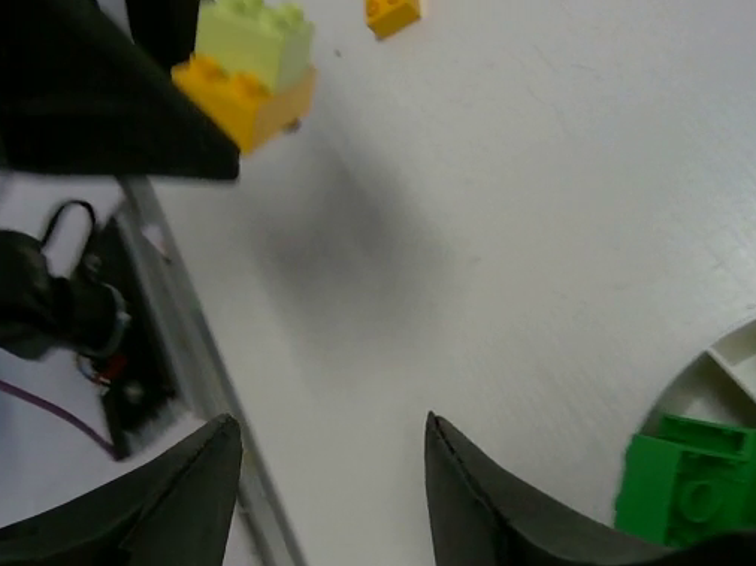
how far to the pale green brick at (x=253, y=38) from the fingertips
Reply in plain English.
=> The pale green brick at (x=253, y=38) is 14.1 cm away.
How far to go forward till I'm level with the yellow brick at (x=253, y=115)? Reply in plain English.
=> About 11.0 cm along the axis.
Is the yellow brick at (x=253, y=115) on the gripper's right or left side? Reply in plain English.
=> Should be left.
